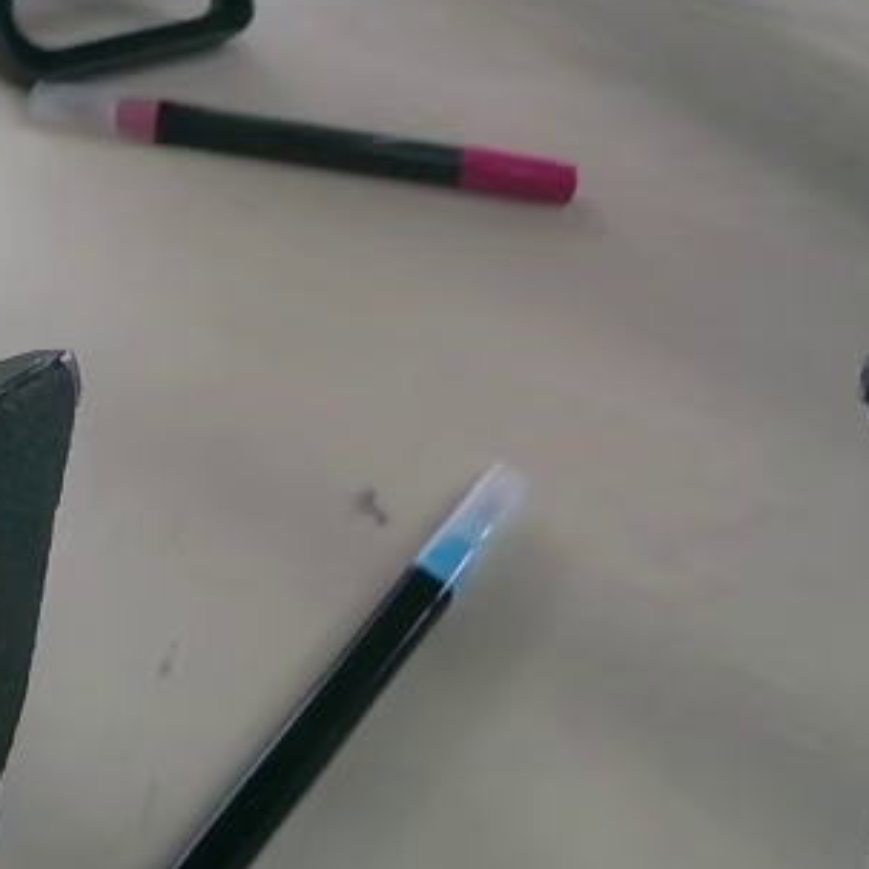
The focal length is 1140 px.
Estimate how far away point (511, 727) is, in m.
0.192
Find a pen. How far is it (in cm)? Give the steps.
Position in the image: (139, 119)
Edge pixels: (39, 104), (576, 184)
Apparent span = sqrt((576 - 39)^2 + (184 - 104)^2) = 543 px
Actual span ≈ 14.2 cm
Distance from the camera = focal length * actual span / apparent span = 1140 * 14.2 / 543 = 29.8 cm
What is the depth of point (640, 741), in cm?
19.3
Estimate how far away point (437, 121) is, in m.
0.320
